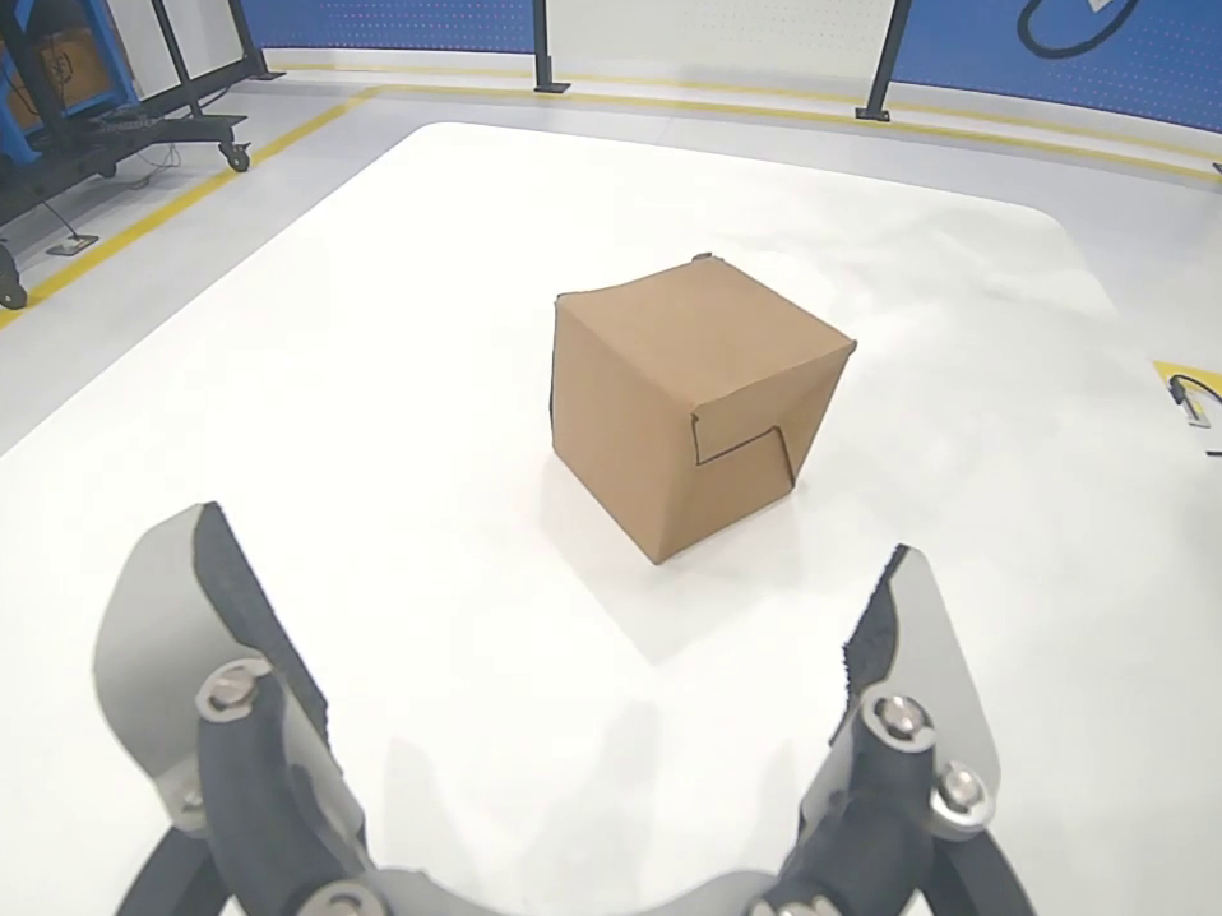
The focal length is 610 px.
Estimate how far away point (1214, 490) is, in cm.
29.6
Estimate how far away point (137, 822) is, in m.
0.18
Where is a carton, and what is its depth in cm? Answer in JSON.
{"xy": [690, 408], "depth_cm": 20.0}
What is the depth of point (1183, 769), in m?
0.20
